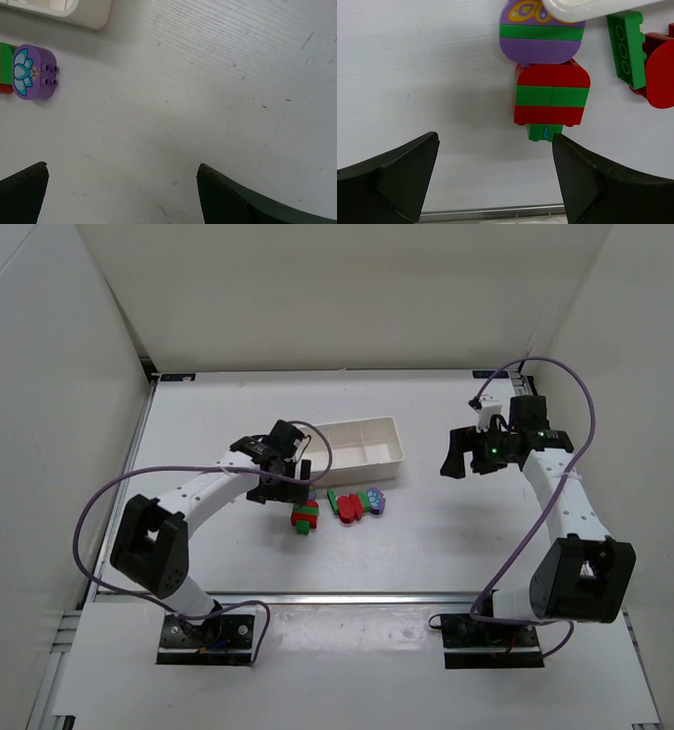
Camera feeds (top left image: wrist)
Width across the round purple brick at (35, 81), please. Tell me briefly. Around 5.1 cm, I'd say.
How far from the camera would you say the tray at (91, 7) is? Tell me briefly. Around 23.3 cm.
